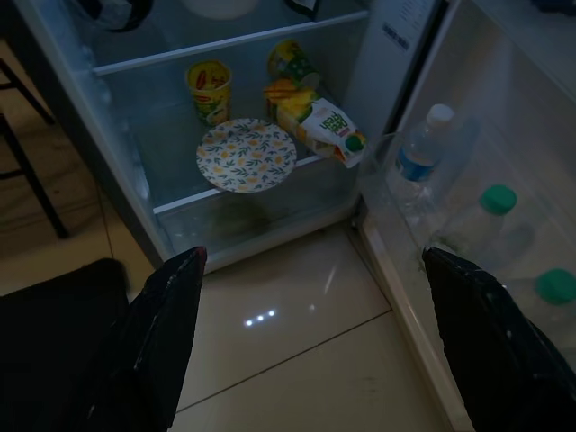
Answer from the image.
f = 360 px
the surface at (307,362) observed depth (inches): 25.9
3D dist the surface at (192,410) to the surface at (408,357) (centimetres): 39.6
